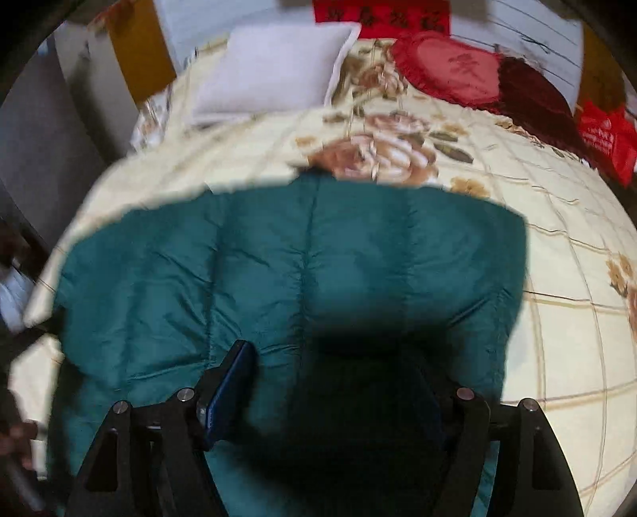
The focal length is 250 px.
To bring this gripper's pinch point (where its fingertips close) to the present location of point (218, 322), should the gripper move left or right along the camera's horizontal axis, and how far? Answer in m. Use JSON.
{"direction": "left", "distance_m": 0.063}

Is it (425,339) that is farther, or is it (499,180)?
(499,180)

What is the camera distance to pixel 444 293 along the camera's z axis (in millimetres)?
135

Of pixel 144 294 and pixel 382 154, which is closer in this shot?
pixel 144 294

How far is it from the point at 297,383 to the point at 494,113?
915 mm

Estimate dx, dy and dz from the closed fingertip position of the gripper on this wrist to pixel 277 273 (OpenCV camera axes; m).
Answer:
(-0.028, -0.042, 0.020)

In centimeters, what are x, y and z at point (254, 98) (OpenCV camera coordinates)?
(-16.4, -45.1, 46.2)

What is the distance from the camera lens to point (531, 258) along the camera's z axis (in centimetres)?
18.2

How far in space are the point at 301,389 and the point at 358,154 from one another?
1.010ft

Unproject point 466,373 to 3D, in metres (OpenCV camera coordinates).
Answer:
(0.079, 0.050, 0.110)

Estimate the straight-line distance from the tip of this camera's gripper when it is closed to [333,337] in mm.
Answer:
9

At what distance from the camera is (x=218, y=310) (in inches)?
5.60

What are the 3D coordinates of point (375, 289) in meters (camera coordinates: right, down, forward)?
(0.031, 0.004, 0.139)

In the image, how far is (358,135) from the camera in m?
0.34

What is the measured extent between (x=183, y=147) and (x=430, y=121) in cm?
55.1

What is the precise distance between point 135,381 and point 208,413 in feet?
0.35

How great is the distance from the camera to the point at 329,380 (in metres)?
0.12

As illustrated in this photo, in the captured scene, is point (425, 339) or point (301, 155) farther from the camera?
point (301, 155)

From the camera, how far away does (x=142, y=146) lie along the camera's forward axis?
1.960 feet

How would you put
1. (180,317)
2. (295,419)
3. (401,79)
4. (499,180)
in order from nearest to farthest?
(295,419) < (180,317) < (499,180) < (401,79)

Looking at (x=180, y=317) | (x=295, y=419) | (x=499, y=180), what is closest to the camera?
(x=295, y=419)

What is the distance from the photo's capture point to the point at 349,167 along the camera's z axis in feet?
0.95

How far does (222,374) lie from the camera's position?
84 millimetres

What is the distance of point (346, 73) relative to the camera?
53.9 cm

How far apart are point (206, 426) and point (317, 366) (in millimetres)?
71

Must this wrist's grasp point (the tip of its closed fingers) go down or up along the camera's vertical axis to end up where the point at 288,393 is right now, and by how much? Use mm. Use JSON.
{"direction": "down", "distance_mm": 20}

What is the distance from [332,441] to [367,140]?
1.245 feet
